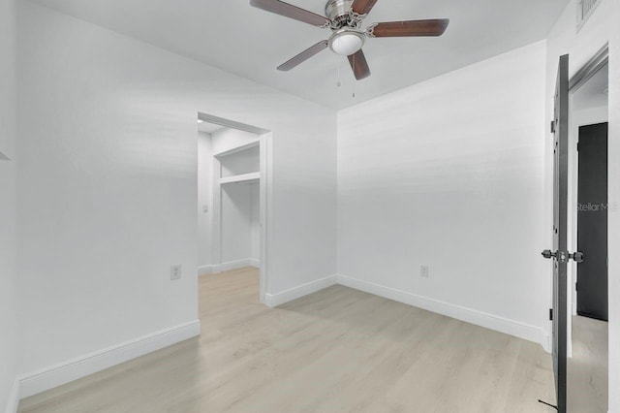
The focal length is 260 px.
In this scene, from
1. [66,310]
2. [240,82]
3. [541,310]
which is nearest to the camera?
[66,310]

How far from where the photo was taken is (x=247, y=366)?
1.97 m

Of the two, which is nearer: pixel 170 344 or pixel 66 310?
pixel 66 310

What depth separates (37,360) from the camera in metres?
1.74

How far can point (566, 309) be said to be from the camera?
140 centimetres

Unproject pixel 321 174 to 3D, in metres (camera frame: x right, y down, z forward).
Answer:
(0.15, -0.45, 3.67)

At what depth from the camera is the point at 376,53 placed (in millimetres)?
2393

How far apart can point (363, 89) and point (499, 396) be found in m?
3.05

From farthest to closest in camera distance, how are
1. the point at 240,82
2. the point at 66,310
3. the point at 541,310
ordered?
the point at 240,82, the point at 541,310, the point at 66,310

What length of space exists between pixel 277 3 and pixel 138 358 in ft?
8.76

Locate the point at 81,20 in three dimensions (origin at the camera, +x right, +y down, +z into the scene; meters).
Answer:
(-1.64, -1.33, 1.90)

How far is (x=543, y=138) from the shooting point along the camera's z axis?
2234 mm

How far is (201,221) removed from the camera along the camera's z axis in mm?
4730

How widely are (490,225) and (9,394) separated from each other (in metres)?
3.69

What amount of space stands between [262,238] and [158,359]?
1.50m

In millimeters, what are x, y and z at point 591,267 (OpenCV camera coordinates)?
(2233, 480, 2094)

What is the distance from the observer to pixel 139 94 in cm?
216

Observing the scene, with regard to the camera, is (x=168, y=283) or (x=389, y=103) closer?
(x=168, y=283)

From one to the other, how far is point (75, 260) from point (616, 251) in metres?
3.12

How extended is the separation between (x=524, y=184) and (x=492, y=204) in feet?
0.97

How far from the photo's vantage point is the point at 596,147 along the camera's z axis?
1872 mm

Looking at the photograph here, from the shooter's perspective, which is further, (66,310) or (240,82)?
(240,82)

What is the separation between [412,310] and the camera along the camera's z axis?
2949mm
